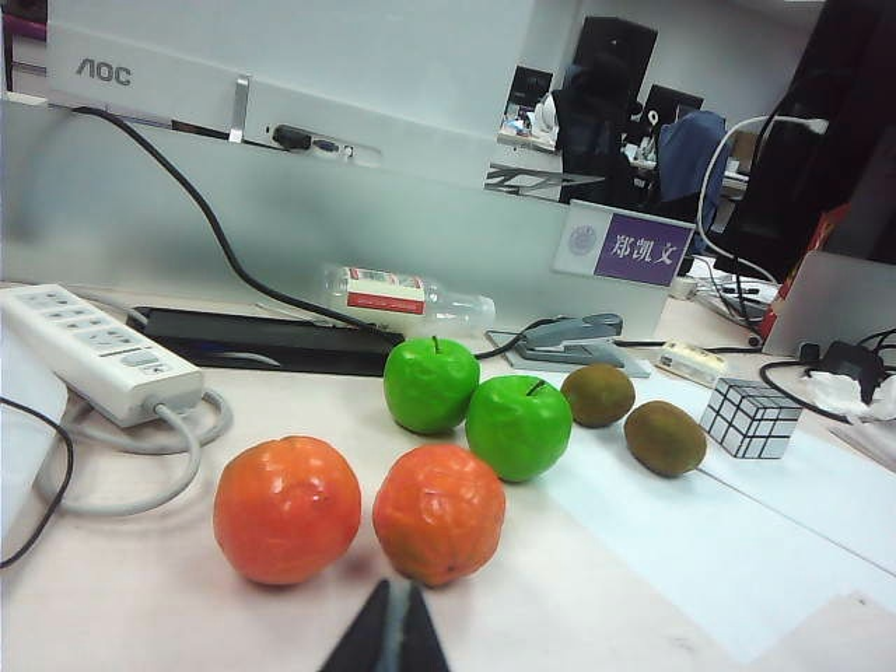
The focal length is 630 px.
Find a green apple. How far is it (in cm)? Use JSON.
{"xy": [518, 416], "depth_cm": 45.5}
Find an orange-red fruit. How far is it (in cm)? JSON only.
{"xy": [440, 497], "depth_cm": 34.2}
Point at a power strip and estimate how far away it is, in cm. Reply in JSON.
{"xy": [122, 371], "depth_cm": 42.2}
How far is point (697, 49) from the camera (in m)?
5.729
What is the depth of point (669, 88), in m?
5.515
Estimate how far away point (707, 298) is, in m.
1.152
